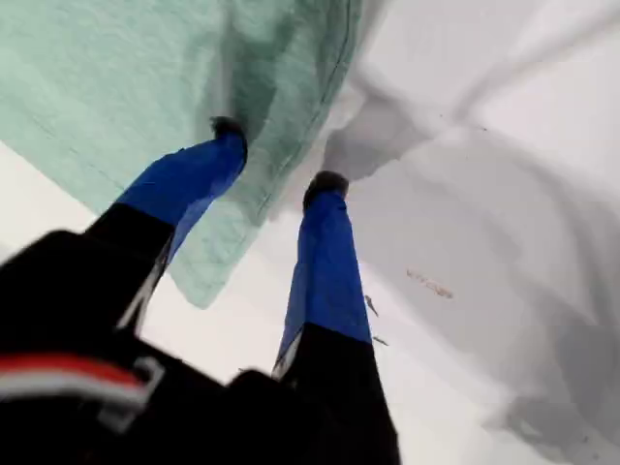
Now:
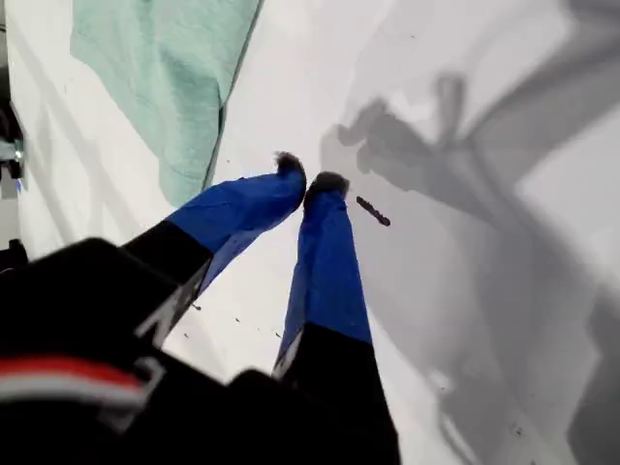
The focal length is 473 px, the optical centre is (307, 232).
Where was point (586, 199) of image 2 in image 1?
out of view
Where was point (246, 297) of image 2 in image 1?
[272, 342]
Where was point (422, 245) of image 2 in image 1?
[499, 296]
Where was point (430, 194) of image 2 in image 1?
[509, 257]
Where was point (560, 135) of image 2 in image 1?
out of view
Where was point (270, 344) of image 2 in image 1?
hidden
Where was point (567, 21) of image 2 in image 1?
out of view
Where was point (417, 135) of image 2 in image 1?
[494, 211]
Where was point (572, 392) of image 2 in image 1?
out of view
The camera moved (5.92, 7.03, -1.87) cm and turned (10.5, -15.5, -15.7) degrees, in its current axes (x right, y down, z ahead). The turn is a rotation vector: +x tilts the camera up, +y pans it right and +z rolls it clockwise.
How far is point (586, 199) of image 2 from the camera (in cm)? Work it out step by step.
Same point in image 1: out of view, so can't triangulate
Depth by eye ~ 11.7 cm
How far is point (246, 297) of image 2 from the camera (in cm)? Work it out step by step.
Same point in image 1: (272, 342)
Lens distortion: small
With the camera's turn undone = (272, 342) rotated by (-10.5, 15.5, 15.7) degrees = (358, 443)
Shift in y = 443 - 297 = 146 px
Pixels from centre = 443 - 232 = 211 px
Depth = (focal length * move down - pixels from centre * move ahead) / shift = (473 * 7.03 - 211 * (-1.87)) / 146 = (3325.19 - (-394.57)) / 146 = 3719.76 / 146 = 25.5 cm
